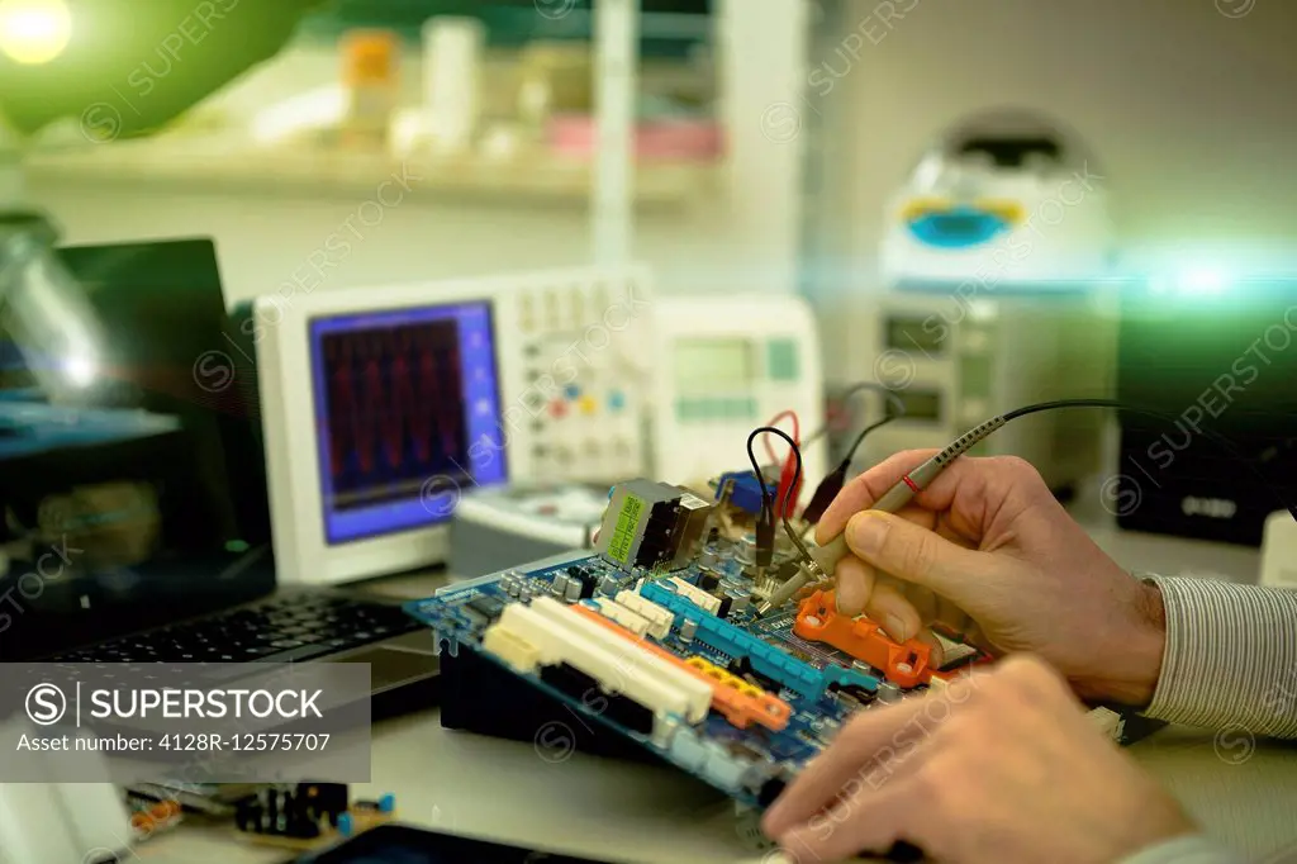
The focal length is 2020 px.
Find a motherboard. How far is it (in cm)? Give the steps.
Pixel: (692, 639)
Edges: (412, 602), (1117, 732)
Apparent size = √((1117 - 412)² + (732 - 602)²) = 717 px
Real size ≈ 28.4 cm
Distance from the camera = focal length × real size / apparent size = 2020 × 28.4 / 717 = 80.0 cm
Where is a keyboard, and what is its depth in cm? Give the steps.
Pixel: (256, 634)
Edges: (51, 659), (412, 617)
Apparent size = √((412 - 51)² + (659 - 617)²) = 363 px
Real size ≈ 16.4 cm
Distance from the camera = focal length × real size / apparent size = 2020 × 16.4 / 363 = 91.3 cm
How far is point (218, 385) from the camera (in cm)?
99.1
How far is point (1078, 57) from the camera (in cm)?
136.4
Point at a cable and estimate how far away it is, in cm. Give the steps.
Pixel: (845, 466)
Edges: (807, 522), (892, 389)
Apparent size = √((892 - 807)² + (522 - 389)²) = 158 px
Real size ≈ 7.0 cm
Distance from the camera = focal length × real size / apparent size = 2020 × 7.0 / 158 = 89.5 cm
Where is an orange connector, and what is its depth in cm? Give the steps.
Pixel: (718, 680)
Edges: (569, 607), (787, 724)
Apparent size = √((787 - 569)² + (724 - 607)²) = 247 px
Real size ≈ 9.3 cm
Distance from the camera = focal length × real size / apparent size = 2020 × 9.3 / 247 = 76.1 cm
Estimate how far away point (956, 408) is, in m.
1.273
